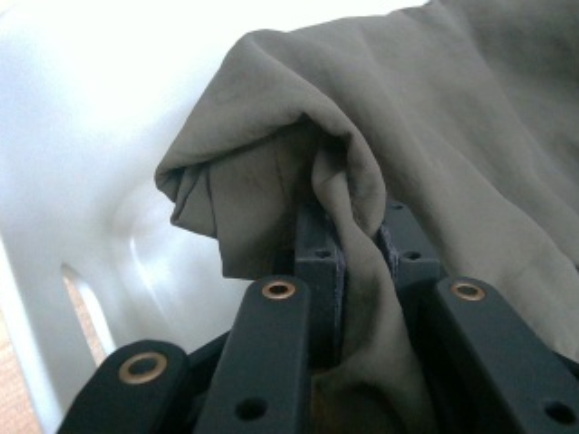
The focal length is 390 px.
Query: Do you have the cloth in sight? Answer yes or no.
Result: Yes.
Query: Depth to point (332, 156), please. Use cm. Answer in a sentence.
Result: It's 9.4 cm away.
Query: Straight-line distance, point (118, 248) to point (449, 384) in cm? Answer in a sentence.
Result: That's roughly 13.5 cm.
